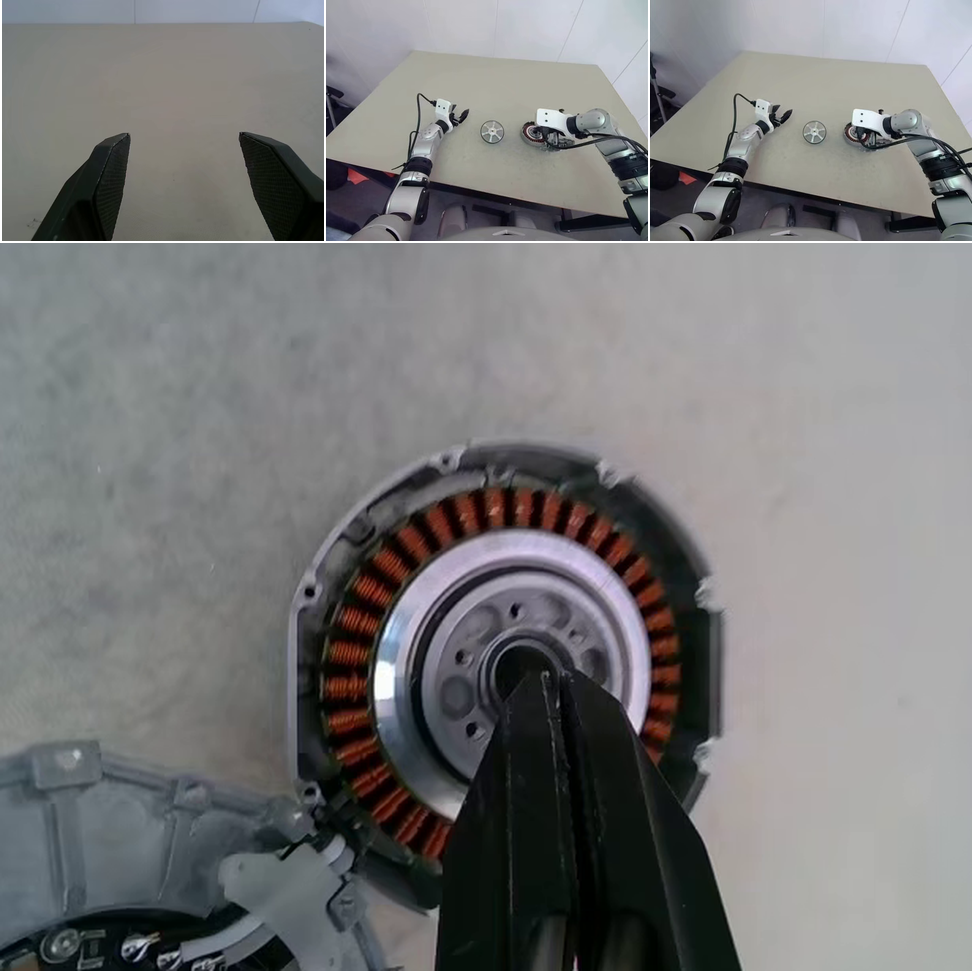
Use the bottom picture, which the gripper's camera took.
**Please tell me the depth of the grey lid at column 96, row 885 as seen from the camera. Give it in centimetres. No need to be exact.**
~10 cm

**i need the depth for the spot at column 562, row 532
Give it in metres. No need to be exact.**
~0.12 m

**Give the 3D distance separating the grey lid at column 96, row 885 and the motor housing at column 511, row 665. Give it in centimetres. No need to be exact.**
~8 cm

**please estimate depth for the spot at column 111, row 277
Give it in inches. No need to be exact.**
~5 in

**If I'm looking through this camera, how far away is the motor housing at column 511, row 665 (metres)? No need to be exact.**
~0.12 m

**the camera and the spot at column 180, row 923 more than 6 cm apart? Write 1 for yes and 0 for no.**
1

